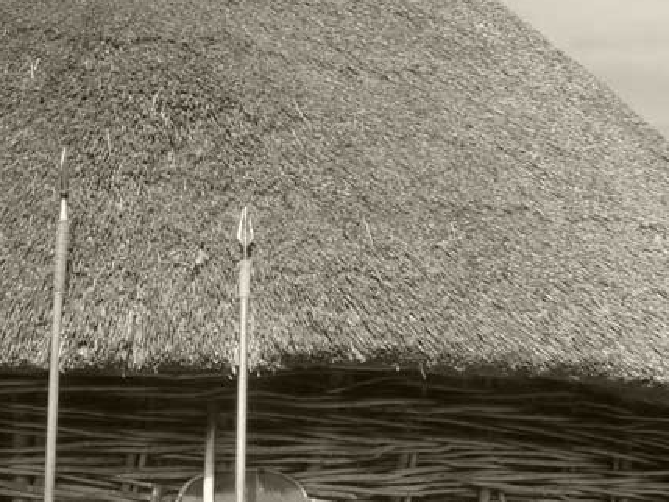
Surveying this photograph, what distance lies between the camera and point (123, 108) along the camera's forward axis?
19.2 ft

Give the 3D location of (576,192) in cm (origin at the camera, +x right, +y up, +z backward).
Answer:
(131, 32, -669)

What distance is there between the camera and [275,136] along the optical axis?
5.89 metres

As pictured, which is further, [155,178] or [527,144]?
[527,144]

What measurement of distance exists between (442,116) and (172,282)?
239 cm

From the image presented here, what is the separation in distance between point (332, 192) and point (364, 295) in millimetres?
690

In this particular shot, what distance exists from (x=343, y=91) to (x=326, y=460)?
7.13 feet

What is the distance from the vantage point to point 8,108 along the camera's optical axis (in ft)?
19.7

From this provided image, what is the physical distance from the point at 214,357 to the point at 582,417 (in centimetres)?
228

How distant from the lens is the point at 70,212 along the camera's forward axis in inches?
209

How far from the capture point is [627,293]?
238 inches

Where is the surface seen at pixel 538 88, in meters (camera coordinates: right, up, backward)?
(1.31, 1.06, -7.85)

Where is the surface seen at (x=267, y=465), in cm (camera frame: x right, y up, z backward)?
(-31, -99, -546)

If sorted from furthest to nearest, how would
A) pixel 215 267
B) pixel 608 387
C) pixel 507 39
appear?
1. pixel 507 39
2. pixel 608 387
3. pixel 215 267

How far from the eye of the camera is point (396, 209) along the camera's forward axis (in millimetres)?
5808

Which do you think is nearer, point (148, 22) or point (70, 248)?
point (70, 248)

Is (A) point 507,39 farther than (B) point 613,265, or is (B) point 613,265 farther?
(A) point 507,39

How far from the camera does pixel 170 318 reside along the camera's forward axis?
4.93 meters

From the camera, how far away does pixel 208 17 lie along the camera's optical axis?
681 cm

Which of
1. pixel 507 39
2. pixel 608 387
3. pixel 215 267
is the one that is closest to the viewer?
pixel 215 267

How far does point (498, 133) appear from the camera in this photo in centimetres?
691

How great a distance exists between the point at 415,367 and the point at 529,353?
550mm

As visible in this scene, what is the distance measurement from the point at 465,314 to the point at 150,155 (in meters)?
1.65
